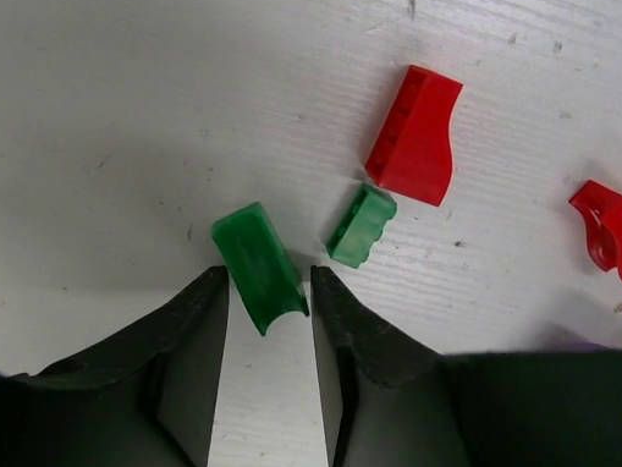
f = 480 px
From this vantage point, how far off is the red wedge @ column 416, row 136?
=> About 123 millimetres.
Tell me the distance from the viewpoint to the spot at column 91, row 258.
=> I'd say 140 millimetres.
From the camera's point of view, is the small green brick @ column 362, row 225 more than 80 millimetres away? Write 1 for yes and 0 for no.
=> 1
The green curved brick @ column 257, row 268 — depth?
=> Looks like 139 millimetres.
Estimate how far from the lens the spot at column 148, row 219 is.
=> I'd say 137 millimetres.
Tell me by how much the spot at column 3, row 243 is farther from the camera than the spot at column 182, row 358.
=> Looks like 44 millimetres.
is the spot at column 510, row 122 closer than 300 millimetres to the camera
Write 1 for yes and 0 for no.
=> 1
